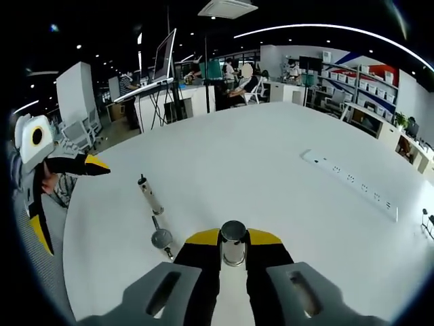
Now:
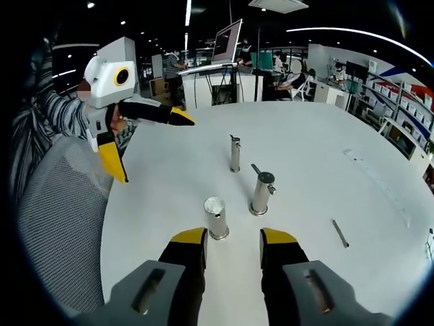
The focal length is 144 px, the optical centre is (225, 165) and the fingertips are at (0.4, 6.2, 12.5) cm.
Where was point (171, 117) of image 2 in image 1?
[87, 167]
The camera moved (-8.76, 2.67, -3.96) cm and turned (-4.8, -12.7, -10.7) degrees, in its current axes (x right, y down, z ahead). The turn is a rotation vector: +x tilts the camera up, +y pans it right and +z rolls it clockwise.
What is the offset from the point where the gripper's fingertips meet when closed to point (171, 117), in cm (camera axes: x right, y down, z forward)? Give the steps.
In image 1: (87, 167)
Lens distortion: too large to triangulate
Depth ≈ 21.6 cm
Right of the camera ≈ -8.9 cm
Down from the camera ≈ -8.1 cm
From the fingertips = (right, down, depth) − fingertips = (-8.9, -8.1, 21.6) − (0.4, 6.2, 12.5) = (-9.3, -14.3, 9.1) cm
Is that point where the fingertips would close? no
